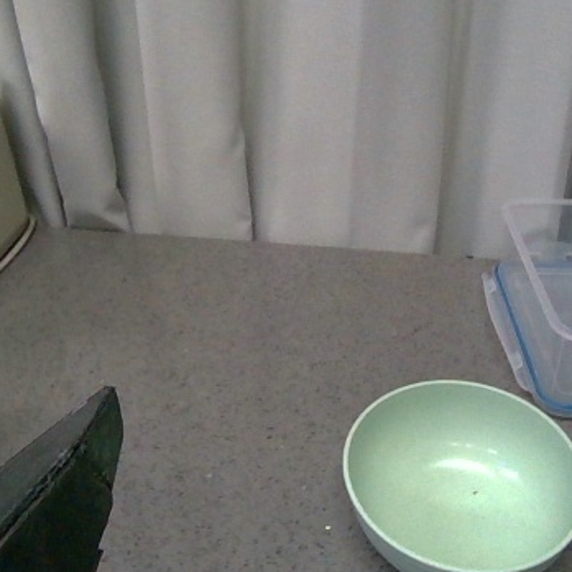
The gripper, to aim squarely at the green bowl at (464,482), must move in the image down.
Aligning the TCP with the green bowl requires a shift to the right.
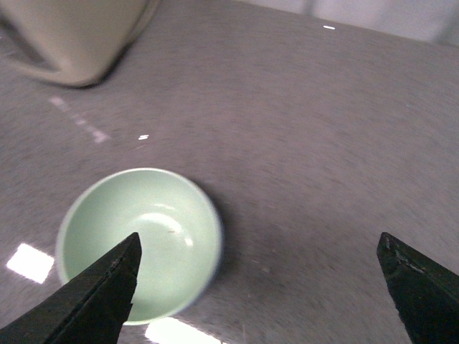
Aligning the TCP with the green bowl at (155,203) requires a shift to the left.
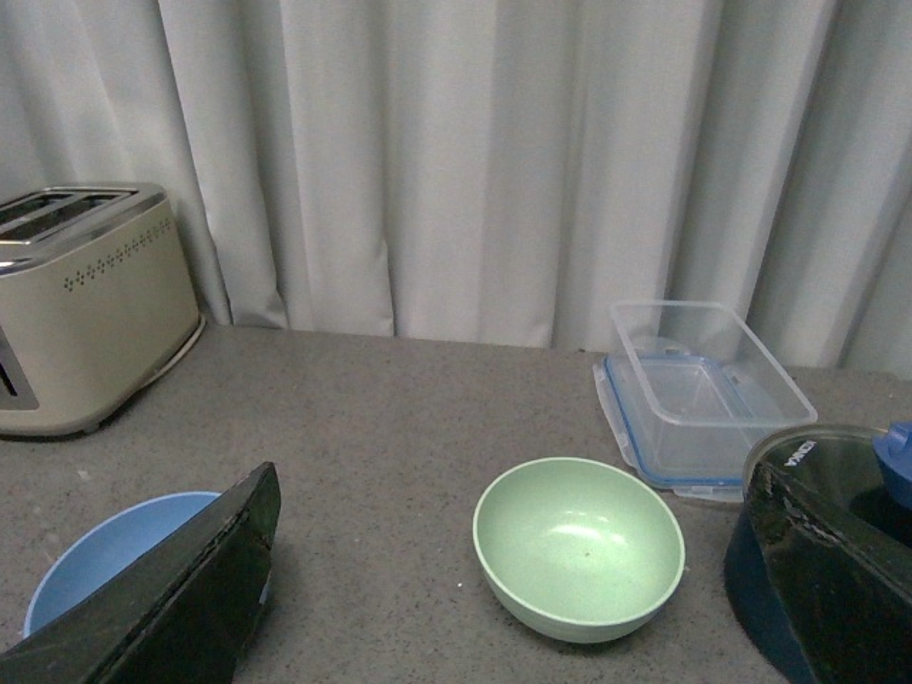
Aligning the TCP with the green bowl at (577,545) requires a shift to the right.
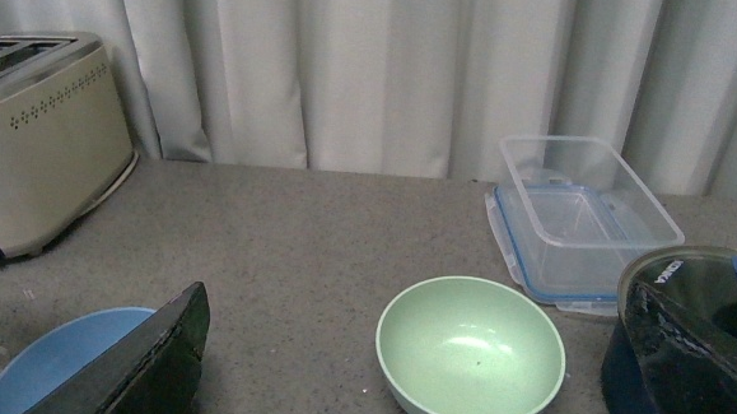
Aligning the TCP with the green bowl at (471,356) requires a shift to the right.
